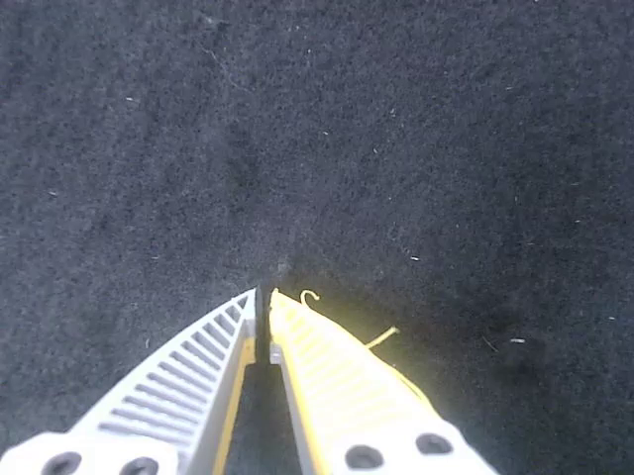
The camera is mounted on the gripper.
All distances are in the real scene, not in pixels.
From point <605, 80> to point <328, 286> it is 0.109 m.
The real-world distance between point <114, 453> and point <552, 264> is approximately 0.128 m.
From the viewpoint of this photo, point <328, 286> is 0.133 m away.
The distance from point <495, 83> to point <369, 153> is 0.046 m.
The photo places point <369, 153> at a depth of 0.136 m.
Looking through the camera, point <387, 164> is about 0.136 m away.
